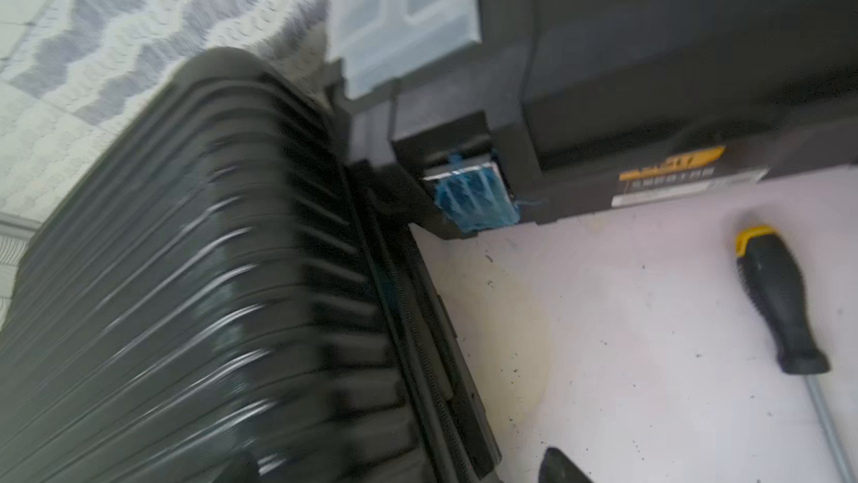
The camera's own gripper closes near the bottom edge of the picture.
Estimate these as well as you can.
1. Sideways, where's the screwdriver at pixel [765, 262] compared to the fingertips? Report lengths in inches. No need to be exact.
Right: 9 in.
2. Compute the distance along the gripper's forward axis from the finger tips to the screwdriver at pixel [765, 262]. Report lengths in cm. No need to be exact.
Approx. 14 cm.
